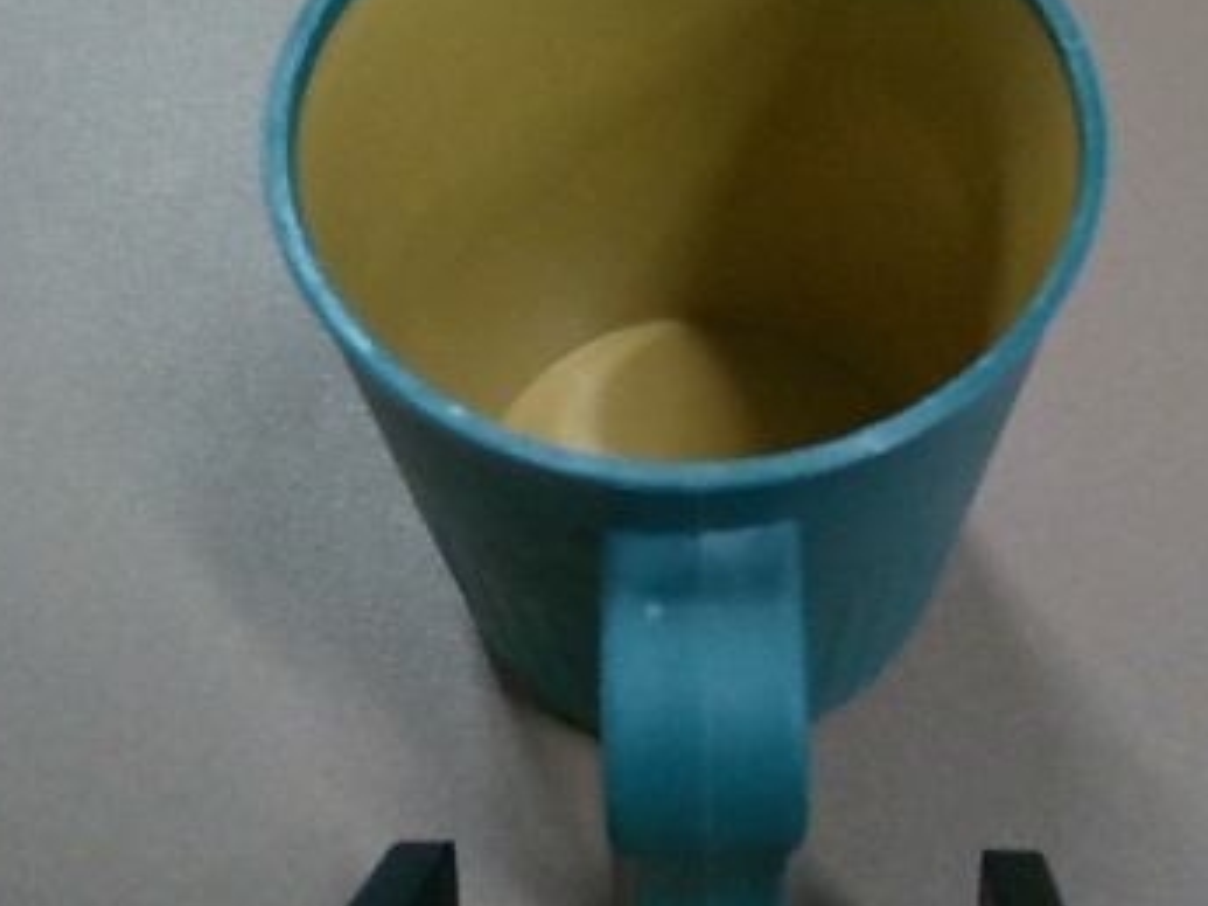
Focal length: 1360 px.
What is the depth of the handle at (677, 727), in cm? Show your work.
Actual size ~ 1.7 cm
Opposite edges: (603, 727), (807, 727)
Apparent size = 807 - 603 = 204 px
Distance = focal length * actual size / apparent size = 1360 * 1.7 / 204 = 11.3 cm
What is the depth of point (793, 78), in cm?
17.9
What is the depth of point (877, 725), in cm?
20.4
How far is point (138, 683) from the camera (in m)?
0.200
